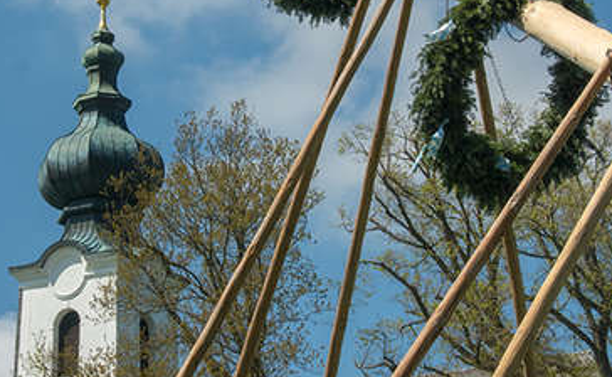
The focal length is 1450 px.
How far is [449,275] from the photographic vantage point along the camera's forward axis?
19.1 meters

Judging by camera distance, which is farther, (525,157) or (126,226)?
(126,226)

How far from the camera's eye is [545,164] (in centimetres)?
723

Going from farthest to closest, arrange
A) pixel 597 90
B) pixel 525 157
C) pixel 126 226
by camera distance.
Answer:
1. pixel 126 226
2. pixel 525 157
3. pixel 597 90

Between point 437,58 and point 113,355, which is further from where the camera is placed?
point 113,355

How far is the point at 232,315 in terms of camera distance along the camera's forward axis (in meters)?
19.4

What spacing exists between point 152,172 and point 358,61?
14.3m

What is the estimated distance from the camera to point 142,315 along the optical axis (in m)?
21.3

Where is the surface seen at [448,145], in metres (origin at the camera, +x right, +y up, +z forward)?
(0.82, 0.25, 8.38)

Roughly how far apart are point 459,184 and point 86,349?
82.4 feet

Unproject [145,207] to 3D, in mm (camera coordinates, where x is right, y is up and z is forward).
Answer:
(-2388, -287, 21548)

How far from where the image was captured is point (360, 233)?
29.0ft

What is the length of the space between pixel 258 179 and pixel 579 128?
12975 millimetres

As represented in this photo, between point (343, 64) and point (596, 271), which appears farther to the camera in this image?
point (596, 271)

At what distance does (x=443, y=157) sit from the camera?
842 centimetres

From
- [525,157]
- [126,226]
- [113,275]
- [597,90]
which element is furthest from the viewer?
[113,275]

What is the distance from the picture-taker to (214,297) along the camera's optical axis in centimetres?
2011

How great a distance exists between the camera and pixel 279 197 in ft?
29.3

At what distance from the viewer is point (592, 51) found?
736 centimetres

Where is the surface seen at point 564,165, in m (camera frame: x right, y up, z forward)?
(1.45, 0.13, 8.21)

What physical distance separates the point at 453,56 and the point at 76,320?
26.7m

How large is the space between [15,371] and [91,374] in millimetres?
14266

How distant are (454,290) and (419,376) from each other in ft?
49.3
